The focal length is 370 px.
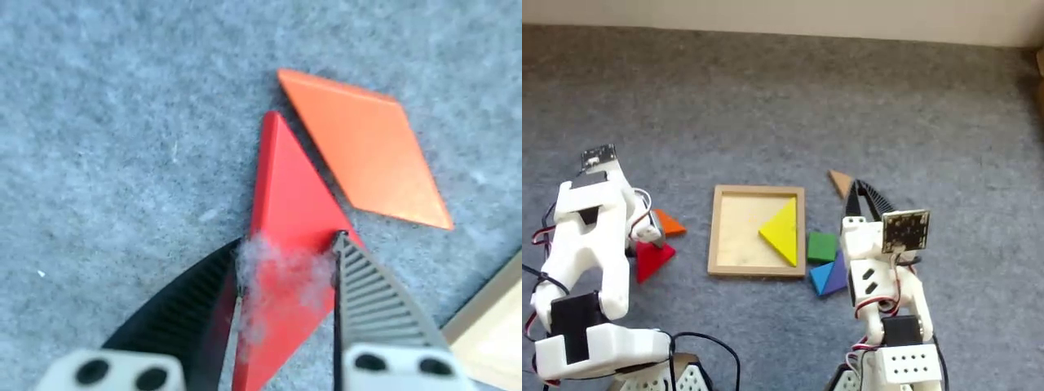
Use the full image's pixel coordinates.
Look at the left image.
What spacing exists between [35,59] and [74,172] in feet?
0.110

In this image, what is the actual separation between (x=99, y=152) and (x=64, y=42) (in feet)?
0.101

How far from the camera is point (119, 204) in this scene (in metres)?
0.119

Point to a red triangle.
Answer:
(286, 196)

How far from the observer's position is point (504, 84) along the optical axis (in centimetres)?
9.5

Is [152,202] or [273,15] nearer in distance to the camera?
[273,15]

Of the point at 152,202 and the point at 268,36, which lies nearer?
the point at 268,36

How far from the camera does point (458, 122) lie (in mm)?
101

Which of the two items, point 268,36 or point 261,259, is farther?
point 261,259

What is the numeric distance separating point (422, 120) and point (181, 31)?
0.067 meters

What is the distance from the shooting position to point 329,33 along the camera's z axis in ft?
0.296

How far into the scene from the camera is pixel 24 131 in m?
0.108

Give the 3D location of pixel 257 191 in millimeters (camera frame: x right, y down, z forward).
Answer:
(-1, -1, 113)

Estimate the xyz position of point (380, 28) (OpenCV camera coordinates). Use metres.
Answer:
(0.029, -0.040, 0.089)

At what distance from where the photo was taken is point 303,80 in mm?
96

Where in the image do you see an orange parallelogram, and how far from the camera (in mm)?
(363, 150), 106 mm

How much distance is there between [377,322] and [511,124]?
0.065 metres

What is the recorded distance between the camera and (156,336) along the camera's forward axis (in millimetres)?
87

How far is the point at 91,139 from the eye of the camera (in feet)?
0.355
